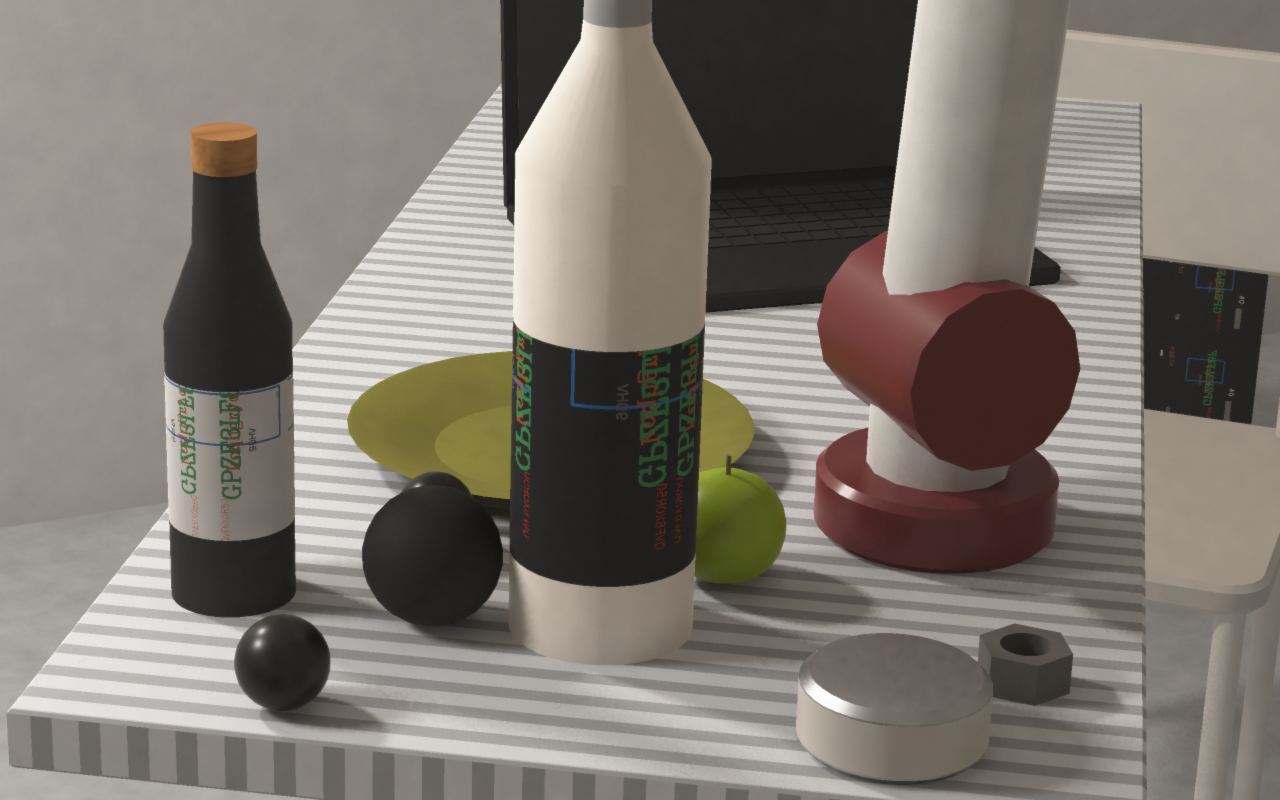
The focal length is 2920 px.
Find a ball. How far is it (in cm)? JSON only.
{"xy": [282, 662], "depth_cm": 127.8}
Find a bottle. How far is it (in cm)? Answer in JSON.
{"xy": [608, 353], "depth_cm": 129.8}
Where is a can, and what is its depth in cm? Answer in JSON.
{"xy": [894, 708], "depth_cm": 124.6}
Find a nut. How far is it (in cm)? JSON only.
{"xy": [1026, 663], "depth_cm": 132.3}
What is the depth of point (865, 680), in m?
1.27
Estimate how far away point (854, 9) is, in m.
2.01
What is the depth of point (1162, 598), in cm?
264.7
